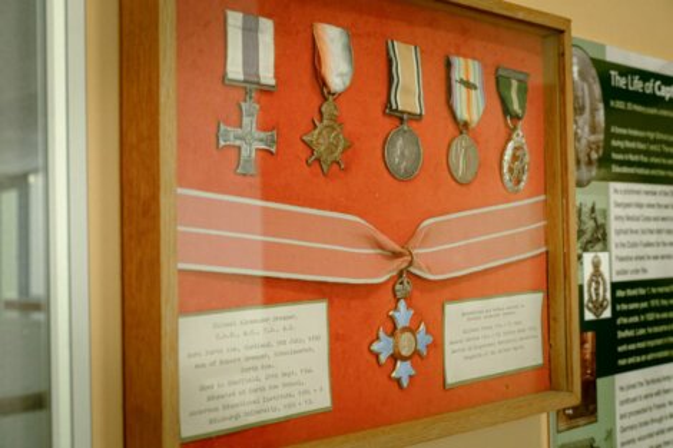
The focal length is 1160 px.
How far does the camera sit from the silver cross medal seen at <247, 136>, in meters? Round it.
0.74 meters.
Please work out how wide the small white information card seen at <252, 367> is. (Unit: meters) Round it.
0.10 meters.
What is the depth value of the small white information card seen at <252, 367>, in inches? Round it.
29 inches.
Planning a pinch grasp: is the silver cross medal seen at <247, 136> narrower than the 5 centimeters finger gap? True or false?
True.
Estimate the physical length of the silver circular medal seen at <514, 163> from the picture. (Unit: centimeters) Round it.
5 centimeters.
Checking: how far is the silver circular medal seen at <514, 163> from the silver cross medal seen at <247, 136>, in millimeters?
254 millimeters.
